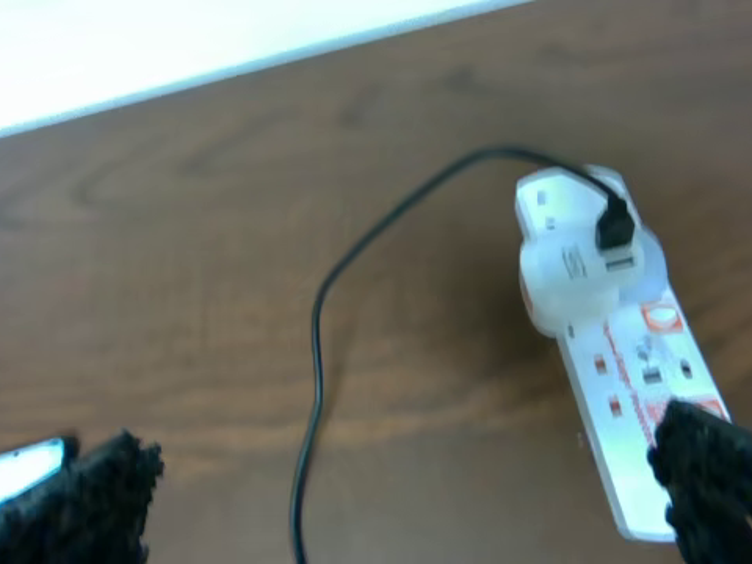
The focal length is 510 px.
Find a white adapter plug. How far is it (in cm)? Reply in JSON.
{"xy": [597, 295], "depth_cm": 25.0}
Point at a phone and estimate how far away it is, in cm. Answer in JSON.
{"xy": [13, 470], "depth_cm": 32.3}
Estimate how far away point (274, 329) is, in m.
0.34
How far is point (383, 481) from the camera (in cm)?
28.4
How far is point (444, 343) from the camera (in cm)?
31.5
